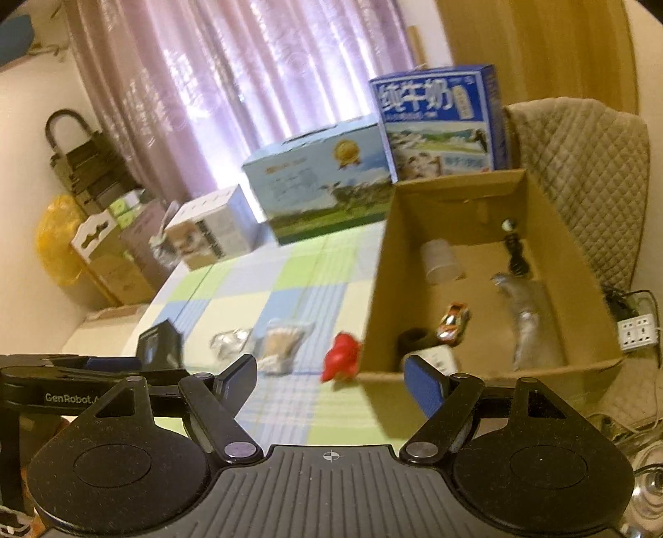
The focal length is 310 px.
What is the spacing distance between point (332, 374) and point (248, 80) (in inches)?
57.53

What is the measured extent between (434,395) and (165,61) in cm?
185.5

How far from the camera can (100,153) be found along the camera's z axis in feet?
4.955

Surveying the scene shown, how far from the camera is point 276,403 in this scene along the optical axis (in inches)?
14.88

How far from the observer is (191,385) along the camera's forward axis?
0.083 meters

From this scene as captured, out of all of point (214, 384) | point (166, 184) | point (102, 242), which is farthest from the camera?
point (166, 184)

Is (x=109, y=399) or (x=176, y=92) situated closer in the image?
(x=109, y=399)

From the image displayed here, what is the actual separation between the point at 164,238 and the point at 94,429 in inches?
53.38

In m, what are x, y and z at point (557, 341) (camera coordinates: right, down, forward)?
(0.252, 0.061, 0.273)

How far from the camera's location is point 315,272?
56.3cm

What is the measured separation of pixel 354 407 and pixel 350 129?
45.6 cm

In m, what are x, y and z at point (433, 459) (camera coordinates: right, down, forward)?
(0.021, 0.035, 0.054)

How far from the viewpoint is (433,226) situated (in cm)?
48.0

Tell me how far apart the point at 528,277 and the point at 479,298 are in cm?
8.8

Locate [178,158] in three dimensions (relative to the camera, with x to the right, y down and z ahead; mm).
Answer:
(-897, -758, 1560)

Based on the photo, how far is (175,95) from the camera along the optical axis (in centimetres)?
129.2

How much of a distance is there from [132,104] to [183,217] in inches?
55.74

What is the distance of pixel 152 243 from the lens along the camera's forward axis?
117.9 centimetres

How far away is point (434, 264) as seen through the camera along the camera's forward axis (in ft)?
1.417

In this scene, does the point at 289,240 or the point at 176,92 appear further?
the point at 176,92

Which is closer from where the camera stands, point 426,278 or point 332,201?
point 426,278

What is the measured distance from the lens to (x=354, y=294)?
0.489 m

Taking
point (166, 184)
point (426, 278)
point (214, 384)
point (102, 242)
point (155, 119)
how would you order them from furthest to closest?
point (166, 184) → point (155, 119) → point (102, 242) → point (426, 278) → point (214, 384)
